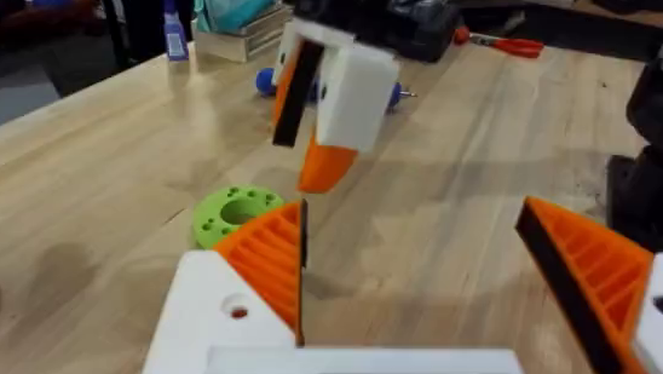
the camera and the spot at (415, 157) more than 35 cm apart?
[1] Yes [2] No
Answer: 1
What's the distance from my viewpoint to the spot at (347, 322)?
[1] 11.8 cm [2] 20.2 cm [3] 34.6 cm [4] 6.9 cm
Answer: 3
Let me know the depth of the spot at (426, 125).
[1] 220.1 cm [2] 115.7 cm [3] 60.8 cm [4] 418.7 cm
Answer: 3
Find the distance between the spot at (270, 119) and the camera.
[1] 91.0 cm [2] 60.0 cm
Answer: 2
